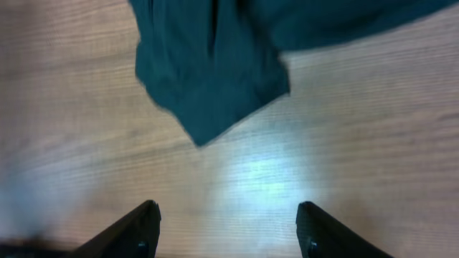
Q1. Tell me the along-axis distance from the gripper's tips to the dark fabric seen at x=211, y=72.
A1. Approx. 6.2 inches.

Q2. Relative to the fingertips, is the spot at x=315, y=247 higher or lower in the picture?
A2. Lower.

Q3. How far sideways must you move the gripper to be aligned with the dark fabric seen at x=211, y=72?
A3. Left: 0.7 inches.

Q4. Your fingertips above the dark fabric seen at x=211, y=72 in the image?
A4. No.

